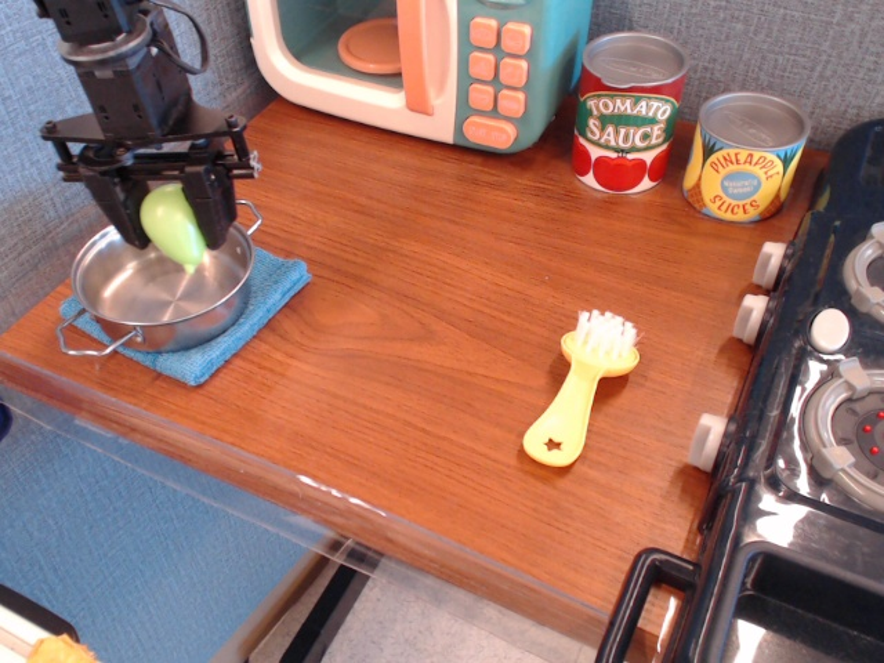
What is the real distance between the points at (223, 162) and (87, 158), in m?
0.068
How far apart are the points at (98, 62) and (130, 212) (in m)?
0.091
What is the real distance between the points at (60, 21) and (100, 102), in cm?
3.9
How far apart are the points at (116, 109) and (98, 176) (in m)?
0.040
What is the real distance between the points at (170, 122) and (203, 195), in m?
0.037
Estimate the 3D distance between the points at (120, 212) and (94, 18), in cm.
10.1
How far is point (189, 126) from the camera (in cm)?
39.1
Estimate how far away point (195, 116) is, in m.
0.397
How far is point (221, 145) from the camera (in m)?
0.407
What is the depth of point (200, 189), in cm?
40.2
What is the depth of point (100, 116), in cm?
38.2
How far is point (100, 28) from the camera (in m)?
0.351
